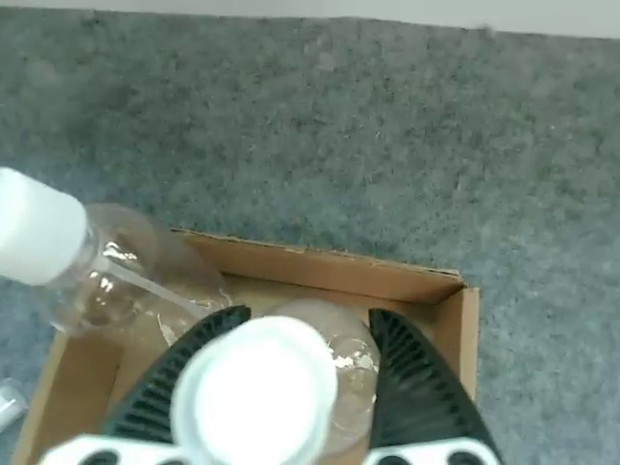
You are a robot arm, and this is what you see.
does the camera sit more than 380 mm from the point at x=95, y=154 no
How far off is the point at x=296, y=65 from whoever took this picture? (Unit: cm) I'd say 24.1 cm.
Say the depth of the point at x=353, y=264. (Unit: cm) Roughly 16.5 cm from the viewpoint.
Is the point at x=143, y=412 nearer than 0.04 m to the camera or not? no
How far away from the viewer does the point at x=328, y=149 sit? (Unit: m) Roughly 0.225 m.
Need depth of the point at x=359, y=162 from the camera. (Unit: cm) 22.1 cm or so.
